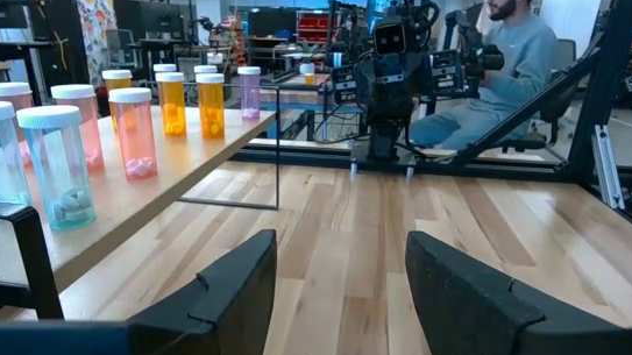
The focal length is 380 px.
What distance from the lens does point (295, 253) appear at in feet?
1.50

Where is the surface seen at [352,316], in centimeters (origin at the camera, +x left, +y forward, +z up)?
(-3.4, 35.7, -13.2)

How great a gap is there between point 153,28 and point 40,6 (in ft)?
4.34

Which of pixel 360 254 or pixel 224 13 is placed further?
pixel 224 13

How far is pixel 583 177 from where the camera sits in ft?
2.26

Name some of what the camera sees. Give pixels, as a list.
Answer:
- seated person (509, 51)

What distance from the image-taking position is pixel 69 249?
7.10 inches

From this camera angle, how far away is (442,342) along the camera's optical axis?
8.4 cm

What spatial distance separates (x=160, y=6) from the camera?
4733mm

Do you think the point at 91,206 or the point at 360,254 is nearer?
the point at 91,206

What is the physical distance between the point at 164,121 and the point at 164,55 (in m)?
5.28

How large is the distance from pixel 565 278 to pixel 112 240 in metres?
0.45

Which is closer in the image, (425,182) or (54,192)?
(54,192)

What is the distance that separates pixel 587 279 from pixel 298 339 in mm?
331

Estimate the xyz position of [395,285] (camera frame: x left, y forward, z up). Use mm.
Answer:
(-85, 403, -116)

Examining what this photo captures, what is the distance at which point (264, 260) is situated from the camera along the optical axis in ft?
0.28

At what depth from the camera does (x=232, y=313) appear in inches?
2.46

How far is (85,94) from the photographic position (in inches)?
10.76
